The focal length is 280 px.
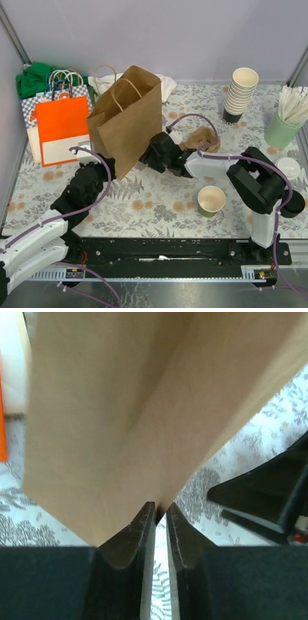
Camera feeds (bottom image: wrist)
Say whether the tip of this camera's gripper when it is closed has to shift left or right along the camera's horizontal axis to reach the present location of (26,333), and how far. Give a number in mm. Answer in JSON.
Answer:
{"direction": "left", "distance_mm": 137}

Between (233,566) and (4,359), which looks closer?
(233,566)

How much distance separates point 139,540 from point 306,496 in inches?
6.63

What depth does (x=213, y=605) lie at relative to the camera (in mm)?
30

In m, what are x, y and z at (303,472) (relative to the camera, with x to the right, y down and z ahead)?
(0.113, 0.005, 0.203)

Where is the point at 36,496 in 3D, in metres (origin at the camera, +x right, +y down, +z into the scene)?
(-0.104, 0.027, 0.248)

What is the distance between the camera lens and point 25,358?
289 mm

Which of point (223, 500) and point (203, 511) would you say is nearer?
point (223, 500)

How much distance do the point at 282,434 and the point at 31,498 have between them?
0.36 meters

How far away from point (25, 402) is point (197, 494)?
20.9cm

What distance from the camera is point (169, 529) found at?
105 millimetres

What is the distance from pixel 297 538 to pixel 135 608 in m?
0.18

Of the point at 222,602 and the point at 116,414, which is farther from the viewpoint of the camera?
the point at 116,414

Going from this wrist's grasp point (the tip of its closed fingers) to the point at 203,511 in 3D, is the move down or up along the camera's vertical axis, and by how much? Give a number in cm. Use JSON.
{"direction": "down", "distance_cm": 3.1}

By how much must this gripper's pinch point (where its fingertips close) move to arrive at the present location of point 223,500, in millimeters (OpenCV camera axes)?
(57, 10, 92)

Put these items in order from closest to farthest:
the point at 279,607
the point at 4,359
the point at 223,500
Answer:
the point at 279,607 < the point at 223,500 < the point at 4,359

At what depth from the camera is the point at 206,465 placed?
1.126ft

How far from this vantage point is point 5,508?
0.806ft

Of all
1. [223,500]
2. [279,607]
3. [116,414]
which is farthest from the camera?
[223,500]

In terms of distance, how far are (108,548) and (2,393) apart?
25.0 cm

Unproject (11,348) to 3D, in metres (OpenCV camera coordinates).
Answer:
(-0.144, -0.119, 0.284)

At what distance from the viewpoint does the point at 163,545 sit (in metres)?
0.28

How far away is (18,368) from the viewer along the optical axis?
0.934 feet

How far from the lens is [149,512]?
123 mm

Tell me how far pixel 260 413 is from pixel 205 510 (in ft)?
0.67

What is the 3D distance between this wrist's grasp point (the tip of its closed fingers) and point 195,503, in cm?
17.2

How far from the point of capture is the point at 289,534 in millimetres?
208
